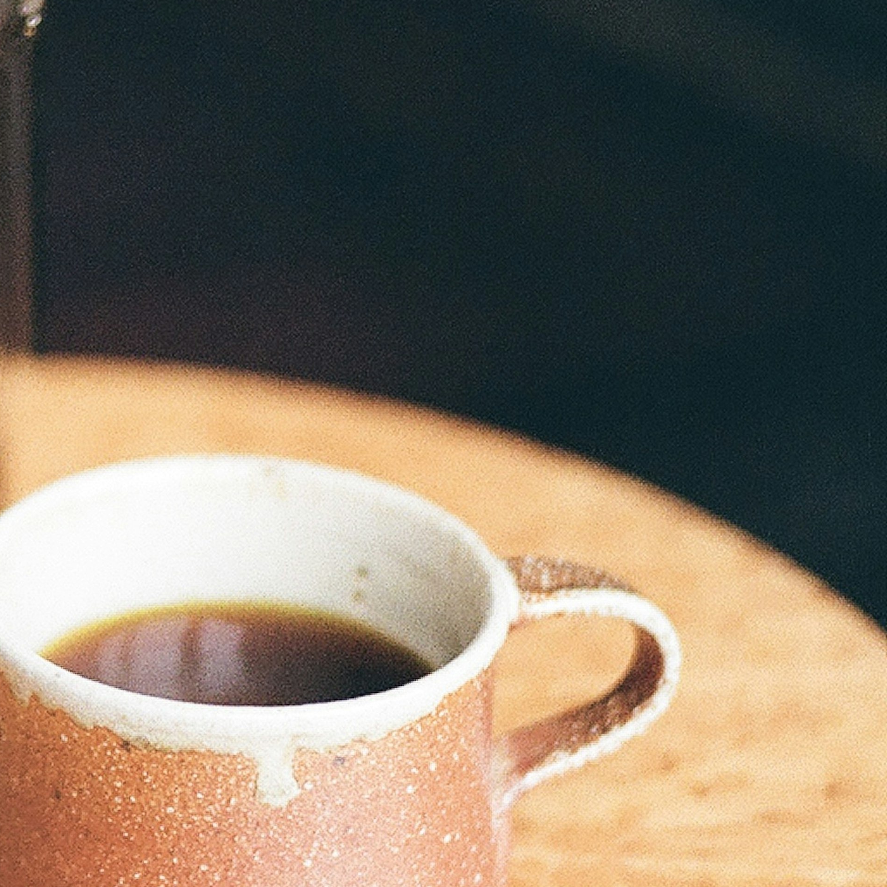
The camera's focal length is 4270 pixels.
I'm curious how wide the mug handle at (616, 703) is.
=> To fit around the mug handle at (616, 703), the fingers should spread 1.0 inches.
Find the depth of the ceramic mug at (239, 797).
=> The ceramic mug at (239, 797) appears at a camera distance of 22.8 inches.
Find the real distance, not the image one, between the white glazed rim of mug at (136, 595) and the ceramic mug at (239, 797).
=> The distance separating the white glazed rim of mug at (136, 595) and the ceramic mug at (239, 797) is roughly 3.0 inches.
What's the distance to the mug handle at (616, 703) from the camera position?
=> In this image, the depth of the mug handle at (616, 703) is roughly 24.7 inches.
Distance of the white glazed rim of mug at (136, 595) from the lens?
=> The range from the camera to the white glazed rim of mug at (136, 595) is 25.7 inches.
